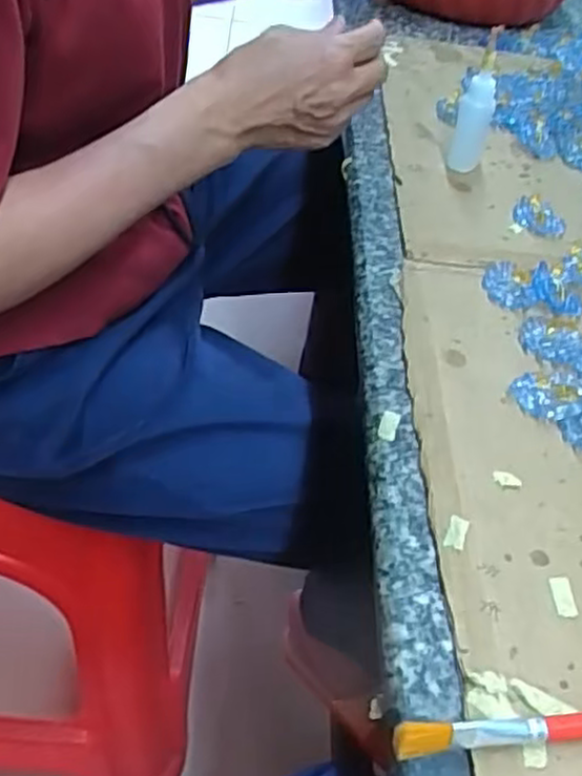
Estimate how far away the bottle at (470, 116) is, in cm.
51.7
